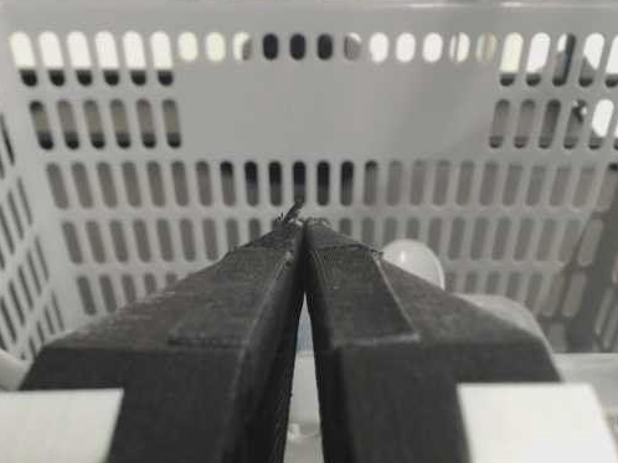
[request] If I drew a straight line from the spot at (562, 320) to the spot at (206, 102), how long would it be in cm? Roughly is fine.
[reply] The spot at (562, 320) and the spot at (206, 102) are 30cm apart.
[request] In three-dimensional space, how far apart are the spot at (272, 103) and the spot at (406, 13) in cm? Roughly is fine.
[reply] Between the spot at (272, 103) and the spot at (406, 13), the distance is 9cm.
[request] If you measured from the camera, would the spot at (272, 103) or the spot at (554, 292) be closer?
[reply] Of the spot at (272, 103) and the spot at (554, 292), the shallower in depth is the spot at (272, 103).
[request] Say the depth of the spot at (494, 286). I need it in cm. Roughly is fine.
[reply] The spot at (494, 286) is at a depth of 55cm.
